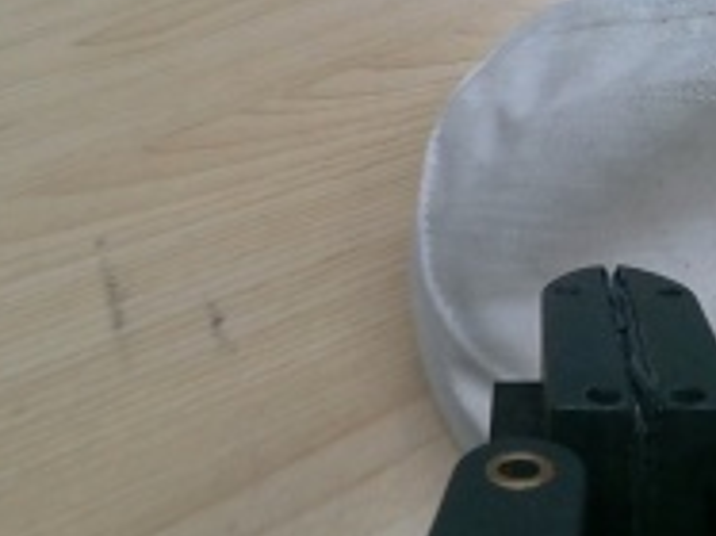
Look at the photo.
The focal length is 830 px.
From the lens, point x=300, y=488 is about 17.2 centimeters away.
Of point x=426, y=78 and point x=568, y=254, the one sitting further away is point x=426, y=78.
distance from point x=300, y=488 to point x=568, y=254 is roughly 7.6 centimeters
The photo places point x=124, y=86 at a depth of 25.5 centimeters.
